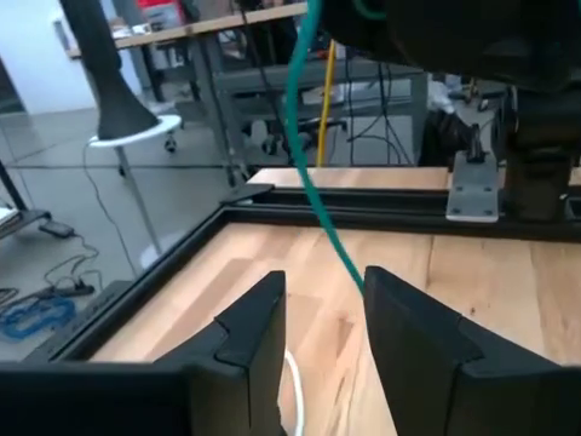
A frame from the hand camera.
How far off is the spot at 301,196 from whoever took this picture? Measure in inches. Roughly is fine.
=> 21 in
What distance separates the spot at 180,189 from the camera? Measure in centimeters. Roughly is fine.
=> 268 cm
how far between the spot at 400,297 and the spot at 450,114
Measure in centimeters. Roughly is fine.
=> 193 cm
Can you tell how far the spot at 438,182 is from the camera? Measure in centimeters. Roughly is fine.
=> 52 cm
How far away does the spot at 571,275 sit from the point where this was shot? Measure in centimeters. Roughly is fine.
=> 34 cm
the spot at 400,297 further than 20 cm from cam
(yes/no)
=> No
